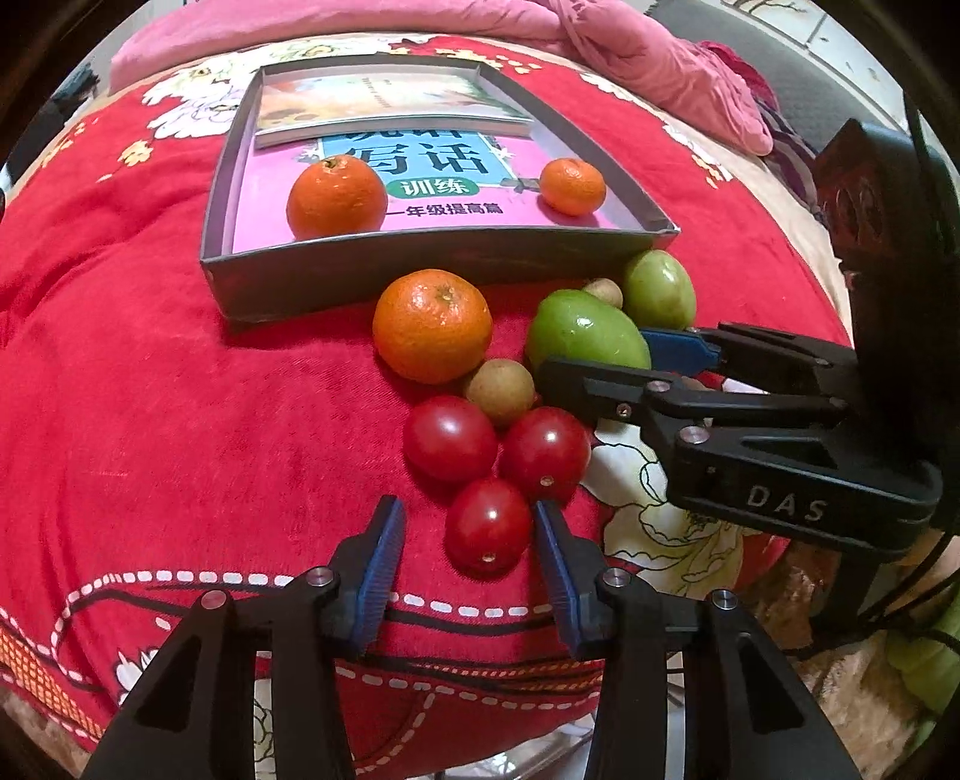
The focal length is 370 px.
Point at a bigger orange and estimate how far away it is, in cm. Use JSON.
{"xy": [431, 318], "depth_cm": 11.3}
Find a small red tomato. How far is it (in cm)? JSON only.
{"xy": [448, 437], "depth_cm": 11.2}
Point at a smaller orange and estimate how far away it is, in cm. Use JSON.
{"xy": [571, 185], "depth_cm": 16.5}
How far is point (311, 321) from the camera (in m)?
0.126
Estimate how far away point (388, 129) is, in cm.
18.9
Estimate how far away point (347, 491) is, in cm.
11.0
